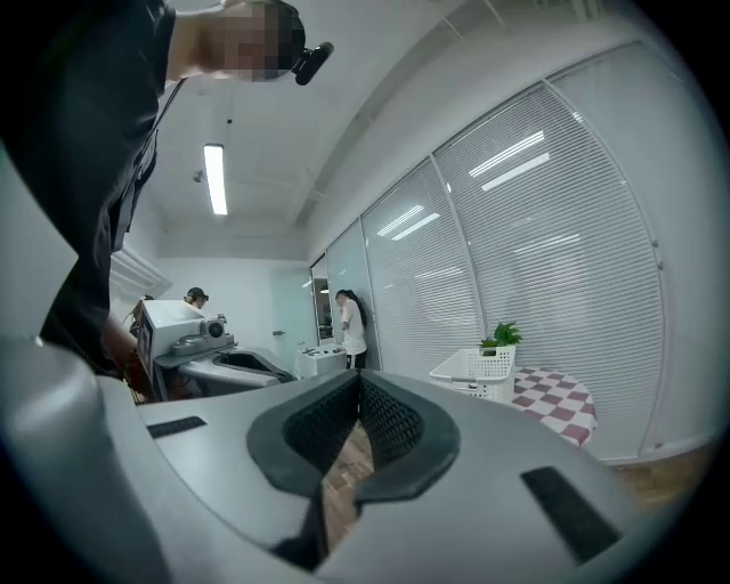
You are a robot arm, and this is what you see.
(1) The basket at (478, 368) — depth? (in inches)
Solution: 25.8 inches
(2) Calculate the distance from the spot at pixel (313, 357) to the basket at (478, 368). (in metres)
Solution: 1.587 metres
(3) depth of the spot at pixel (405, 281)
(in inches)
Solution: 58.3 inches
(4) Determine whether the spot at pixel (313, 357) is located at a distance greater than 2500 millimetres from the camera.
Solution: no
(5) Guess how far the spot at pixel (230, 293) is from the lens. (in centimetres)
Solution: 265.2 centimetres
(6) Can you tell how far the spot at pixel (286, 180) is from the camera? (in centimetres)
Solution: 241.2 centimetres
